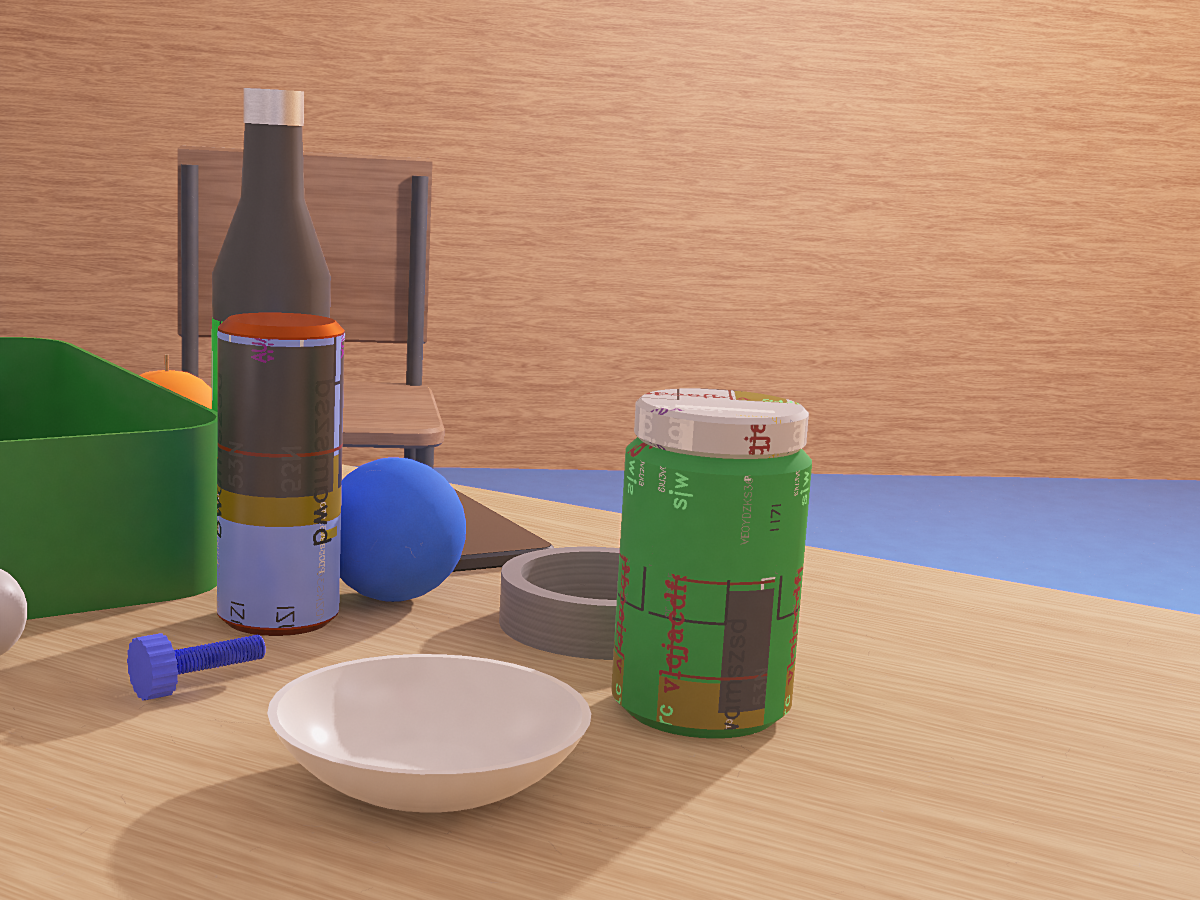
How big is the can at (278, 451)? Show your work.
True span ≈ 13.7 cm
Edges: (276, 635), (281, 313)
Span in the image = √((281 − 276)² + (635 − 313)²) = 322 px
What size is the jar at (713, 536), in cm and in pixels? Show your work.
True span ≈ 13.2 cm
Edges: (702, 737), (722, 389)
Span in the image = √((722 − 702)² + (737 − 389)²) = 349 px
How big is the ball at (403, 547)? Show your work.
True span ≈ 6.5 cm
Edges: (403, 458), (403, 600)
Span in the image = 600 − 458 = 142 px
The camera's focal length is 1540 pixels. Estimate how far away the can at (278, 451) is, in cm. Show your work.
Distance from the camera = focal length × true span ÷ span in the image = 1540 × 13.7 ÷ 322 = 65.5 cm
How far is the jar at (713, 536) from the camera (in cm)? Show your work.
Distance from the camera = focal length × true span ÷ span in the image = 1540 × 13.2 ÷ 349 = 58.2 cm
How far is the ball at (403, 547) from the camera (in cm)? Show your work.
Distance from the camera = focal length × true span ÷ span in the image = 1540 × 6.5 ÷ 142 = 70.5 cm
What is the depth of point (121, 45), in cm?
379.7
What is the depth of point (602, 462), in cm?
422.2
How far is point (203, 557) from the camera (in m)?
0.713
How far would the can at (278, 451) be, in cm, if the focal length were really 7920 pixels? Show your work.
Distance from the camera = focal length × true span ÷ span in the image = 7920 × 13.7 ÷ 322 = 337.0 cm
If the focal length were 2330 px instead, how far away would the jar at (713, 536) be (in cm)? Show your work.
Distance from the camera = focal length × true span ÷ span in the image = 2330 × 13.2 ÷ 349 = 88.1 cm
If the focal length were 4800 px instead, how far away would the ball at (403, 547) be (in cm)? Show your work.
Distance from the camera = focal length × true span ÷ span in the image = 4800 × 6.5 ÷ 142 = 219.7 cm
